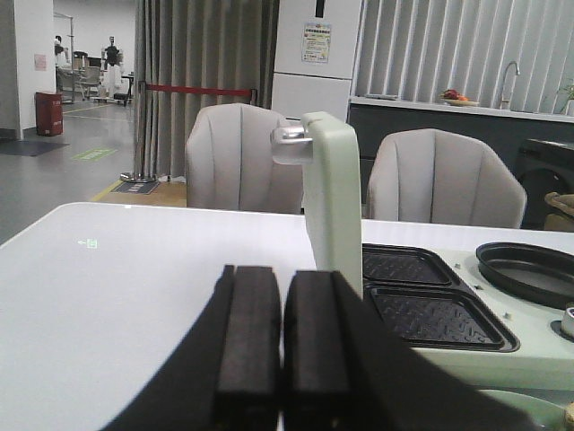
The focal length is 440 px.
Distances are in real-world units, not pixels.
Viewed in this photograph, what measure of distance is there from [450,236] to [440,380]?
0.876 m

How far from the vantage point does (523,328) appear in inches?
17.25

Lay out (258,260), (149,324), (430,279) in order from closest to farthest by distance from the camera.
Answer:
(149,324)
(430,279)
(258,260)

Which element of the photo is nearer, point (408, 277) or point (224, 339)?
point (224, 339)

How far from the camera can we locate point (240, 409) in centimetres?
7.3

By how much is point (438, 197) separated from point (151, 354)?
1.183 metres

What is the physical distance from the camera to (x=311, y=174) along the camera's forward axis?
0.406 metres

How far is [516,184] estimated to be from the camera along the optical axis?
1.331 metres

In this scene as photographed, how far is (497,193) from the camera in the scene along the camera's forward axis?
1.355 meters

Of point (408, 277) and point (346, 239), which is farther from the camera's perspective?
point (408, 277)

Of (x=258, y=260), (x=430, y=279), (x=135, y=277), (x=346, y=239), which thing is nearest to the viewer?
(x=346, y=239)

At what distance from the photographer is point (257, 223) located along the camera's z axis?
2.829ft

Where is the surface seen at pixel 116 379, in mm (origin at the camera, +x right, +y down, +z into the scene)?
(-156, 166, 402)

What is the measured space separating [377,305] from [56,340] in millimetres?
328

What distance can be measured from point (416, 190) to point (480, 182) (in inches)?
7.64

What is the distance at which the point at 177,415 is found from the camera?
0.063 metres

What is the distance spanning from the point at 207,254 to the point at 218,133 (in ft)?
3.557

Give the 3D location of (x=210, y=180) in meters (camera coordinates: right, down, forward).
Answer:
(-0.296, -0.059, 1.679)

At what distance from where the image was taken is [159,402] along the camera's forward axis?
0.216ft

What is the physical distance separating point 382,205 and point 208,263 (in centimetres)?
79.8

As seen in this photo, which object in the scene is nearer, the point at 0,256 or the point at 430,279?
the point at 430,279

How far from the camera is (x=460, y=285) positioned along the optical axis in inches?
20.42

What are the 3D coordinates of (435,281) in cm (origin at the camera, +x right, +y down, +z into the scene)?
(18.0, 10.5, 53.9)
